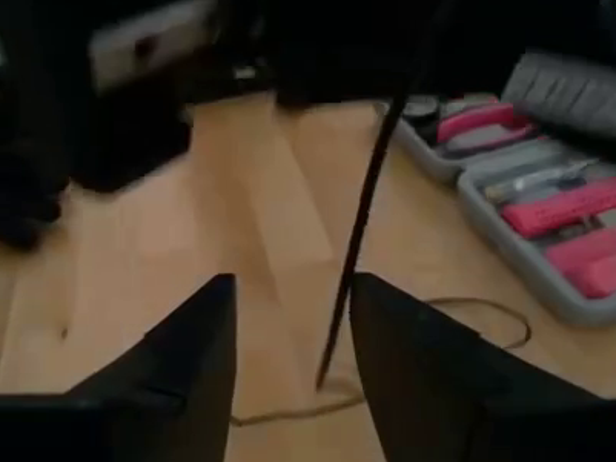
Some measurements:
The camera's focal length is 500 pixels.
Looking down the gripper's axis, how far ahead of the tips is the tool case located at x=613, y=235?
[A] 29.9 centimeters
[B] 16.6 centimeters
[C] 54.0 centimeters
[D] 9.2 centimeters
B
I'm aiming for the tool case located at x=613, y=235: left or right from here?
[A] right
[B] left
A
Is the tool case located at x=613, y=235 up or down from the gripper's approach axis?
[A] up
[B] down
B
